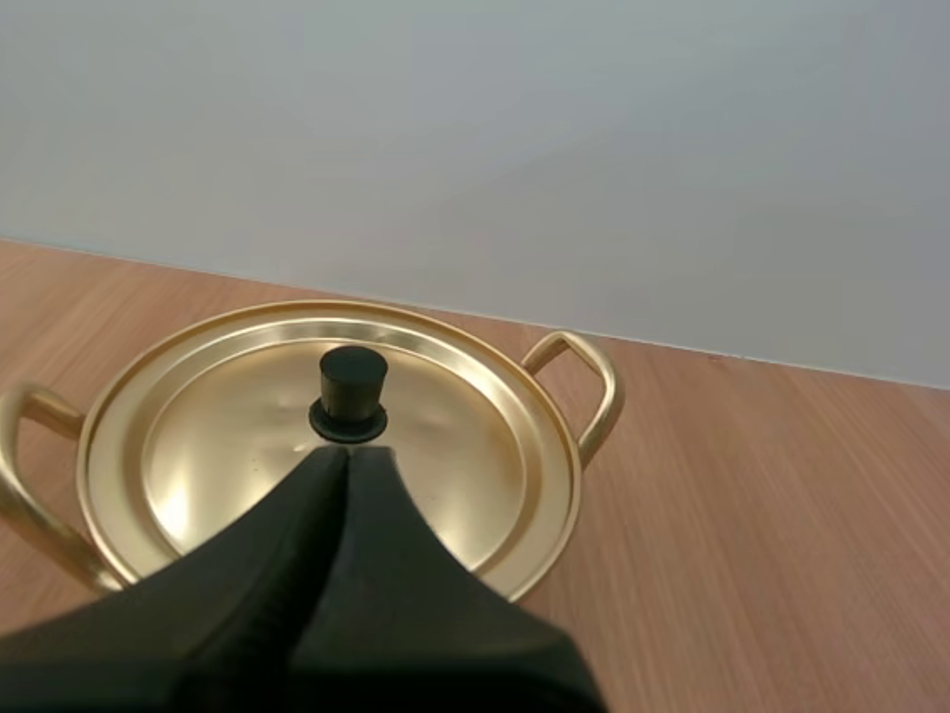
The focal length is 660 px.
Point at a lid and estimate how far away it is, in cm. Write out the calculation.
Position in the image: (207, 419)
Edges: (83, 434), (577, 456)
Span in the image = sqrt((577 - 83)**2 + (456 - 434)**2) = 494 px
True span ~ 16.6 cm
Depth = focal length * true span / span in the image = 660 * 16.6 / 494 = 22.2 cm
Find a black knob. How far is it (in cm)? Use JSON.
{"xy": [347, 414], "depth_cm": 21.4}
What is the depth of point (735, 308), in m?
0.433
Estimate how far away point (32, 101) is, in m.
0.389
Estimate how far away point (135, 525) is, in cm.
18.3
